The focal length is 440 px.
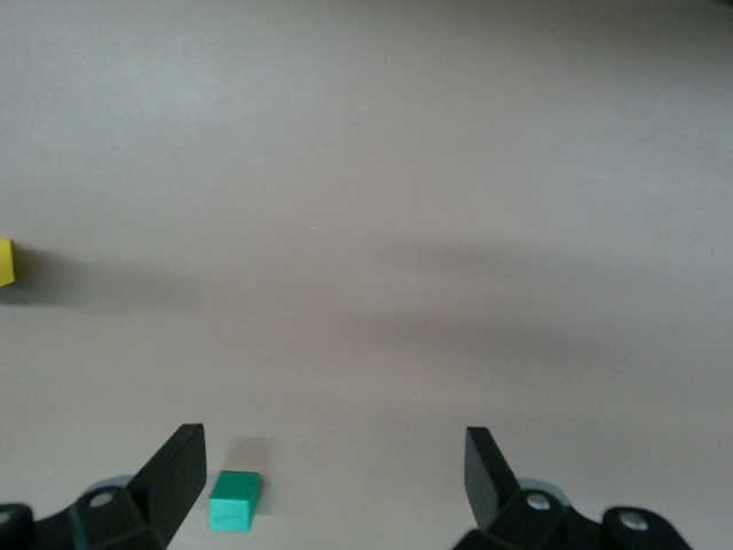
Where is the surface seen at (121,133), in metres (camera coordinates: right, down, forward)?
(-0.260, -0.151, 0.462)

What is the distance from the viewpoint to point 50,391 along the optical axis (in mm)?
534

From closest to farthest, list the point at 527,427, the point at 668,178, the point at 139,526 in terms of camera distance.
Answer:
the point at 139,526
the point at 668,178
the point at 527,427

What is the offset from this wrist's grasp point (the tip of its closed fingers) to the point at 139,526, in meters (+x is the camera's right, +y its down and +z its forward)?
(-0.042, -0.003, -0.064)

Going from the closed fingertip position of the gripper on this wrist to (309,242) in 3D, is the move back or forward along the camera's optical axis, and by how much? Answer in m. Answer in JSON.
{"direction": "forward", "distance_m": 0.333}

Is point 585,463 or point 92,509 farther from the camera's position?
point 585,463

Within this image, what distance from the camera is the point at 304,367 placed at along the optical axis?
535mm

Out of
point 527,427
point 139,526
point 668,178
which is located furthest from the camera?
point 527,427

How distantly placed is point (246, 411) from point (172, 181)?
287mm

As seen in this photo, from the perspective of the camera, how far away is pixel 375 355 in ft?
1.753

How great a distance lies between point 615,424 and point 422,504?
0.898ft

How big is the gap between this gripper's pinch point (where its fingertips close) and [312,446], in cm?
43.4

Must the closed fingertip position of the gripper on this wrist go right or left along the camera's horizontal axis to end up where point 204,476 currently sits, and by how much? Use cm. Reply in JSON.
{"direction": "left", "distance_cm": 4.9}

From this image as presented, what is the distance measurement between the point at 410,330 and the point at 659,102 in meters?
0.366

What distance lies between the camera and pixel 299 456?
568 millimetres

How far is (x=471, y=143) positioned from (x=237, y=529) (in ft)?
1.736

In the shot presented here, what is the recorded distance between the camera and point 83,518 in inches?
3.93

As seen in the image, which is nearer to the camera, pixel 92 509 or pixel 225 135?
pixel 92 509

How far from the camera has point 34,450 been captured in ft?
1.818

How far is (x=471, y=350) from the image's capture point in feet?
1.757

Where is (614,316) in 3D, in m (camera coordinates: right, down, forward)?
(0.295, 0.048, 0.530)

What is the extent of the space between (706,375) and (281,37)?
25.15 inches

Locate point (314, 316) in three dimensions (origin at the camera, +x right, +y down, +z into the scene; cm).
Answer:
(-6.4, 4.7, 52.0)

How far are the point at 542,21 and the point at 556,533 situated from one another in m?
0.490

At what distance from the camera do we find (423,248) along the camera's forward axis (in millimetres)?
502

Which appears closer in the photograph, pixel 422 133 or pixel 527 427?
pixel 422 133

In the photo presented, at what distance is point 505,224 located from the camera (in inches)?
19.57
